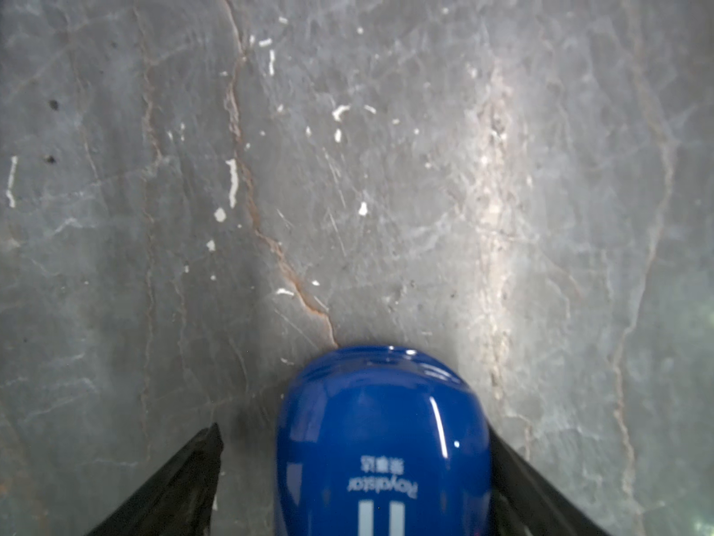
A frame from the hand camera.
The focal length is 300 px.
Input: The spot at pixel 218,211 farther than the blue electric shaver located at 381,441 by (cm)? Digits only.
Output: 2.4
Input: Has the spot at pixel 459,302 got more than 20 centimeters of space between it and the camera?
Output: nope
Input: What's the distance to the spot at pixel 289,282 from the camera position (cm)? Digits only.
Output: 9.4
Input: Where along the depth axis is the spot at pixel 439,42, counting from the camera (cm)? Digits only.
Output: 8.8
